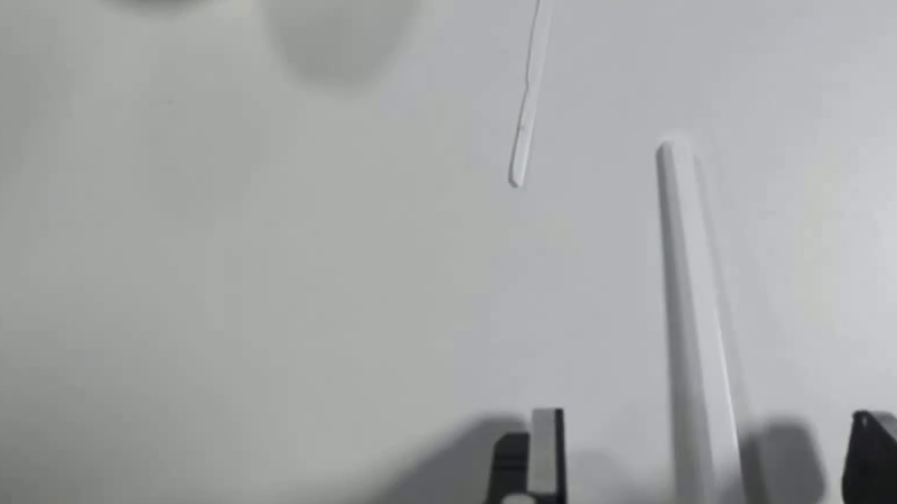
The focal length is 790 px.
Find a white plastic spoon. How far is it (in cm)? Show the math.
Location: (696, 299)
Opposite edges: (674, 387), (729, 379)
Span in the image = √((729 - 674)² + (387 - 379)²) = 56 px
Real span ≈ 1.2 cm
Depth = focal length · real span / span in the image = 790 · 1.2 / 56 = 16.9 cm
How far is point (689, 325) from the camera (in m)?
0.173
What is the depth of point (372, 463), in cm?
16.8
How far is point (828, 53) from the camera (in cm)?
17.6
